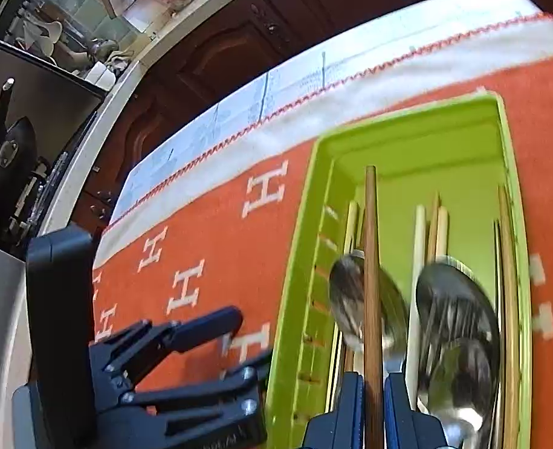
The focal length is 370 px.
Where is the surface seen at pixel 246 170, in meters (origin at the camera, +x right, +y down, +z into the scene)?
(-0.031, -0.054, 0.369)

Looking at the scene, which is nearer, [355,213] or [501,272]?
[501,272]

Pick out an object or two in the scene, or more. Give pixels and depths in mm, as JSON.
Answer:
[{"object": "long dark-brown wooden chopstick", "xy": [371, 267], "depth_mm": 137}]

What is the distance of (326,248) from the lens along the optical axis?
21.6 cm

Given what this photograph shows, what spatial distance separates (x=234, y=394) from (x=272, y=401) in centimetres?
1.9

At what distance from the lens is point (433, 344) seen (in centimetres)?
14.7

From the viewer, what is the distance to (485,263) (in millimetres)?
171

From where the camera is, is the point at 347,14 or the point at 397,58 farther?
the point at 347,14

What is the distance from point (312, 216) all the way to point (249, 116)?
271mm

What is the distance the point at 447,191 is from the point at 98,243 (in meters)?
0.637

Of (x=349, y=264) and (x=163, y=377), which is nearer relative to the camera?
(x=349, y=264)

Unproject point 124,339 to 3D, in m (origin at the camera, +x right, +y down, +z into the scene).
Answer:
(-0.104, 0.069, 0.223)

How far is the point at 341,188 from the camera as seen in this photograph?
24.1 cm

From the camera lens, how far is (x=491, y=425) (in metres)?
0.120

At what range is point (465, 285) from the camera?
0.456 feet

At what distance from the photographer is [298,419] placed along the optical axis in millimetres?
168

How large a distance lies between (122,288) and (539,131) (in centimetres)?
45.4

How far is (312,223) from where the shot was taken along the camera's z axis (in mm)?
213
